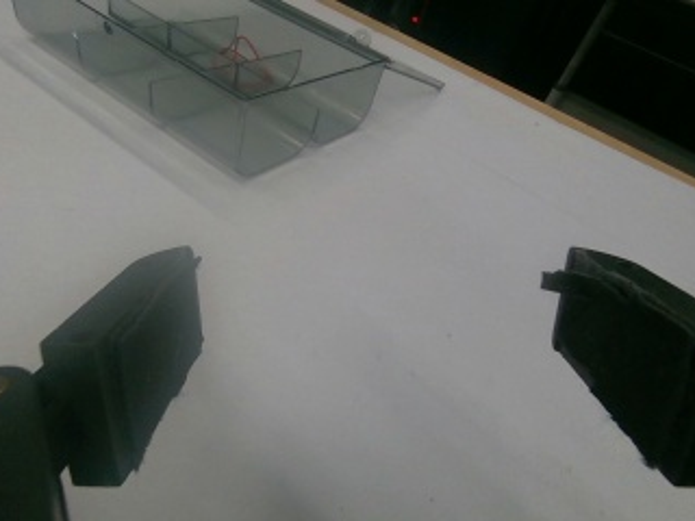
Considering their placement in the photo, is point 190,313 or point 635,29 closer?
point 190,313

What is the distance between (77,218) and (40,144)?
5.5 centimetres

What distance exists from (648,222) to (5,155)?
0.37m

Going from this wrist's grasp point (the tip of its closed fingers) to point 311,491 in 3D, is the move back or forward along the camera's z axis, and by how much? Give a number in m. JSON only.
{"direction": "forward", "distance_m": 0.023}

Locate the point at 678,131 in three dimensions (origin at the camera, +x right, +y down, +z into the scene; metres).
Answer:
(0.990, -0.387, 1.417)

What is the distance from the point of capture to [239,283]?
18.5 cm

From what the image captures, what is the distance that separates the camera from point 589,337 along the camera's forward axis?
8.9cm

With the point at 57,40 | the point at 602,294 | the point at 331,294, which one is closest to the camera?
the point at 602,294

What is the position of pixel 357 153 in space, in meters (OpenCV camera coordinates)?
(0.006, -0.064, 0.283)

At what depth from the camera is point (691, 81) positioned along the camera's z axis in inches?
52.62

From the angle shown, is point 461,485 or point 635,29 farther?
point 635,29

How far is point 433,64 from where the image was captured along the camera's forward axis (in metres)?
0.44

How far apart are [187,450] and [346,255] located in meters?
0.11

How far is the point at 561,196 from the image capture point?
312mm

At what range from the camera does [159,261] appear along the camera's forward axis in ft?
0.29

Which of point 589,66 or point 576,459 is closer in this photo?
point 576,459

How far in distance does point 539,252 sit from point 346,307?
0.13 metres

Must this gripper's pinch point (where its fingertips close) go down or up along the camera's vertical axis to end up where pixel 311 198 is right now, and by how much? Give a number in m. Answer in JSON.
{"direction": "up", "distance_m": 0.038}

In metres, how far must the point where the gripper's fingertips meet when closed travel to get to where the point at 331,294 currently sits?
0.08

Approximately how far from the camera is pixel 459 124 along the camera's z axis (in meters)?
0.35

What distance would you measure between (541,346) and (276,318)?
0.12 meters

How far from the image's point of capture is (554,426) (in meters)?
0.18

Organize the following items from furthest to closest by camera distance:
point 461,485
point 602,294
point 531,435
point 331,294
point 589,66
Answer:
point 589,66, point 331,294, point 531,435, point 461,485, point 602,294

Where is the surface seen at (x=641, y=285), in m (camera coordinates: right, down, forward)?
(0.050, 0.004, 0.081)

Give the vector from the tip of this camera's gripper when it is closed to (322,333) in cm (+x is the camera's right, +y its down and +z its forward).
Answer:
(-1.7, 2.1, 6.6)

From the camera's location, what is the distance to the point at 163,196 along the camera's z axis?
0.686 ft
